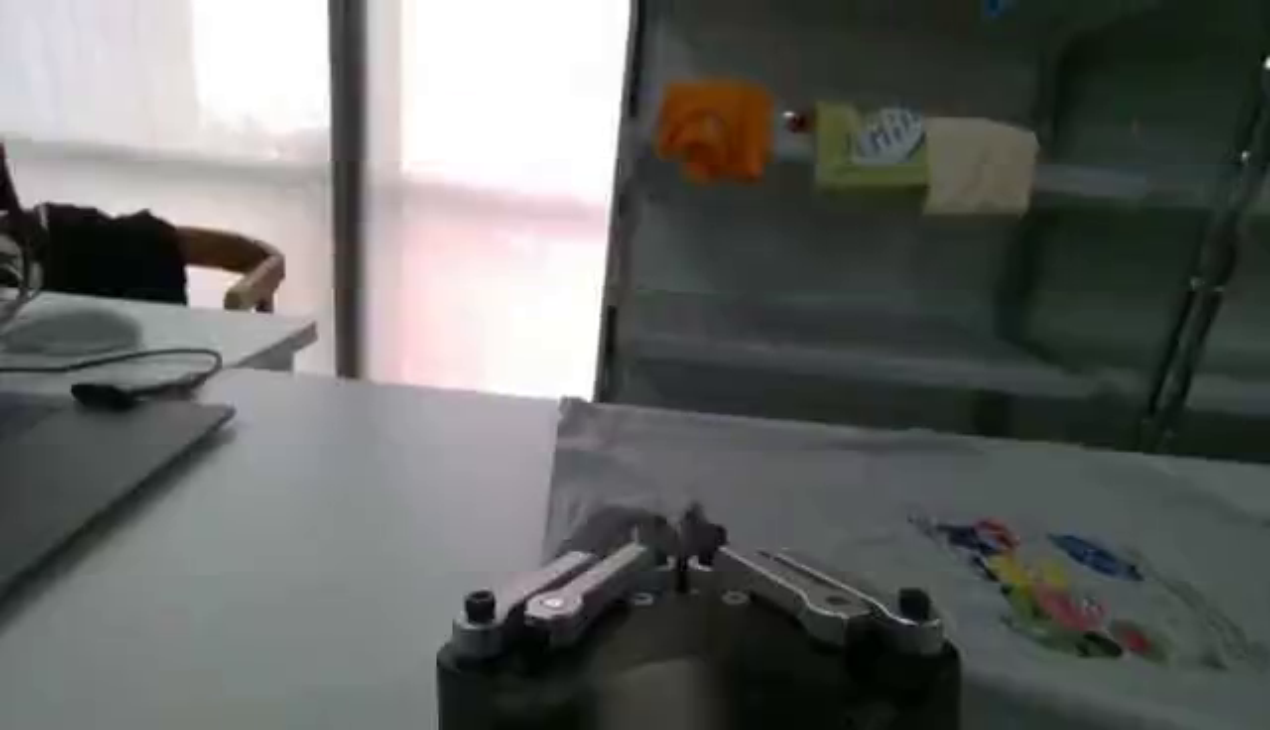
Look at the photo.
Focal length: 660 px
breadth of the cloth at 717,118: 18.8 cm
